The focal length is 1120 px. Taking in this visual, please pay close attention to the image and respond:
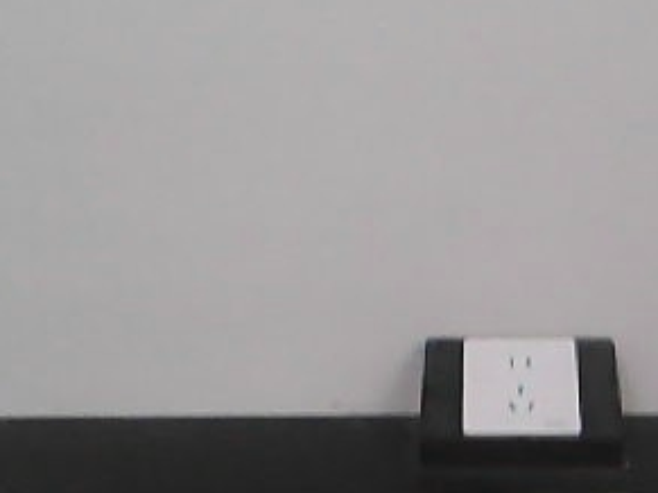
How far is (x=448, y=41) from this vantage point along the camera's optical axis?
0.790 m

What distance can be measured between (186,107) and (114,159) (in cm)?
6.8

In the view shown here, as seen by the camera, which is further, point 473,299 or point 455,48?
point 473,299

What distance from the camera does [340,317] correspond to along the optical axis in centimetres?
86.6

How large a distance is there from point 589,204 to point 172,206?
0.310m

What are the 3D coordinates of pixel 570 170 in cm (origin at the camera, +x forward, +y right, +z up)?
(80.6, 17.7, 5.6)

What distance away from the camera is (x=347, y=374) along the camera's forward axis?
0.880 m

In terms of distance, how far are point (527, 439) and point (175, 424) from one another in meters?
0.283

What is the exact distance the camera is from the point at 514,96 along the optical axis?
31.31 inches

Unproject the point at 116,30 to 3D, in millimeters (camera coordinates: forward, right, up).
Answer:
(819, -147, 151)

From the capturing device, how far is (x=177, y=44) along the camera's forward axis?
32.14 inches

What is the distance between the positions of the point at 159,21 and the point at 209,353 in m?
0.255

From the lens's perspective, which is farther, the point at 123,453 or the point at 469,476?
the point at 123,453

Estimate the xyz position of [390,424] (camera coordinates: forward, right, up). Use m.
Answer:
(0.870, 0.048, -0.139)

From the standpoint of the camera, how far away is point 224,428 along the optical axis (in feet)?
2.885

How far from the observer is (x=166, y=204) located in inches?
33.65

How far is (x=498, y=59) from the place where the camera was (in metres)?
0.789

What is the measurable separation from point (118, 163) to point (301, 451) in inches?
9.87

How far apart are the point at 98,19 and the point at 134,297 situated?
20.8 centimetres

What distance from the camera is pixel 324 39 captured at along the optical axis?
80.2 centimetres
